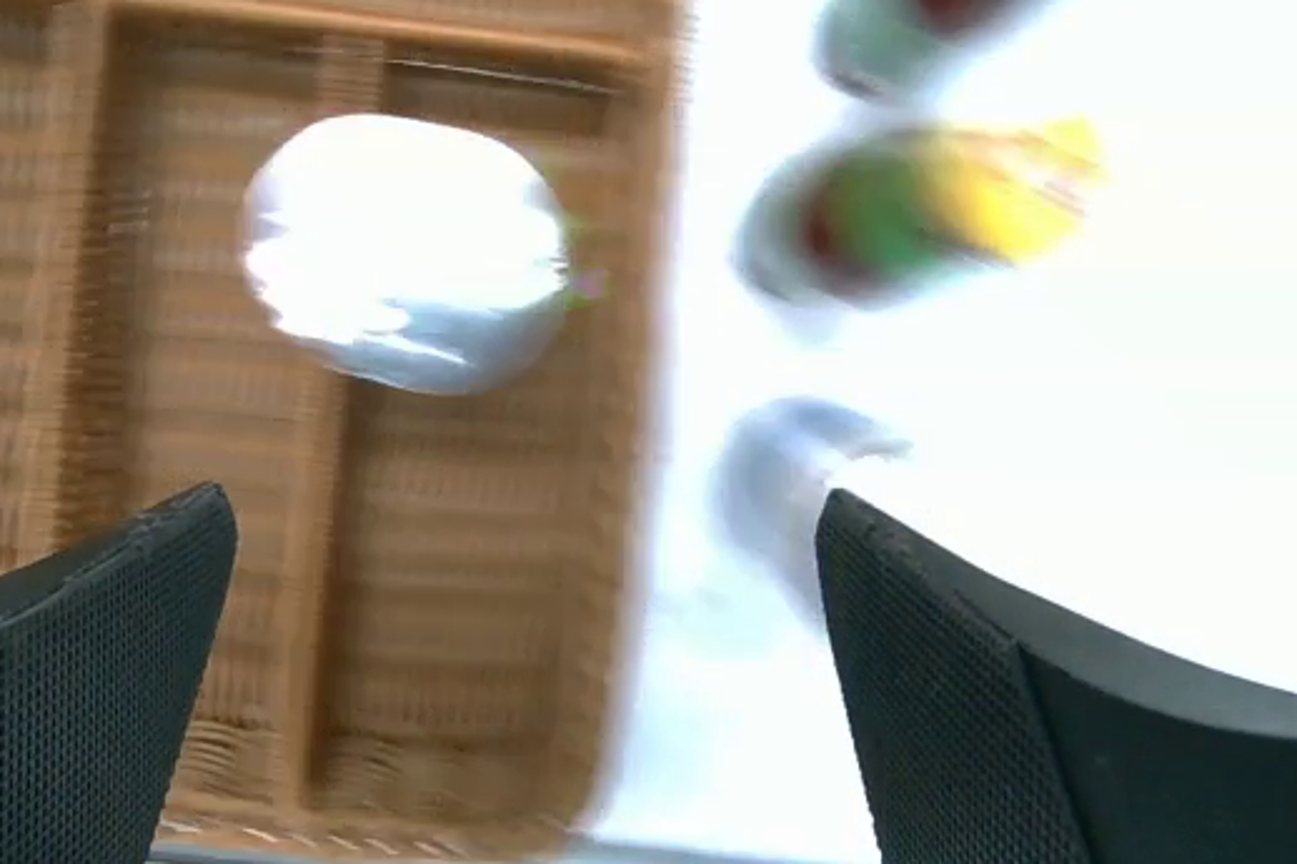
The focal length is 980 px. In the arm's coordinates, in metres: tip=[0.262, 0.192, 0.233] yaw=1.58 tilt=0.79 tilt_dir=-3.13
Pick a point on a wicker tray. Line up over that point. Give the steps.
Wicker tray: pixel (58, 6)
Spot straight below the gripper: (554, 389)
Error right in the image: about -0.154 m
Error up in the image: about 0.124 m
Image right, in the arm's axes = (cos(yaw), sin(yaw)) = (cos(1.58), sin(1.58)) = (-0.009, 1.000)
Image up, in the arm's axes = (-sin(yaw), cos(yaw)) = (-1.000, -0.009)
Move = error right * image right + error up * image up = -0.154 * (-0.009, 1.000) + 0.124 * (-1.000, -0.009) = (-0.123, -0.155) m
Goal = tip + move = (0.262, 0.192) + (-0.123, -0.155) = (0.139, 0.037) m
Distance to move = sqrt((-0.123)^2 + (-0.155)^2) = 0.198 m
Already lined up (within 0.02 m)? 0.198 >= 0.02, so no
